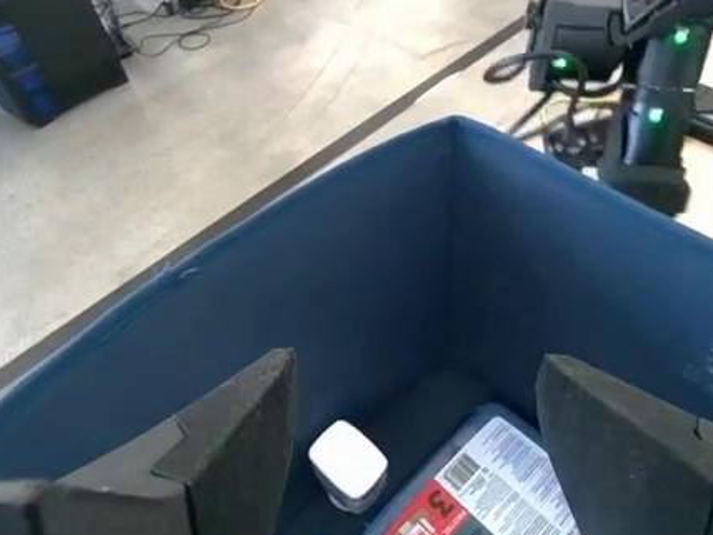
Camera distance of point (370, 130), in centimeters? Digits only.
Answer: 207.2
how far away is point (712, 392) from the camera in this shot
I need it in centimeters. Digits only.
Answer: 25.2
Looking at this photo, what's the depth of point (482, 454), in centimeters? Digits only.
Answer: 39.7
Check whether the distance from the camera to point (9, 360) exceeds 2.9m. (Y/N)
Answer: N
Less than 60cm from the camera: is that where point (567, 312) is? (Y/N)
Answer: Y
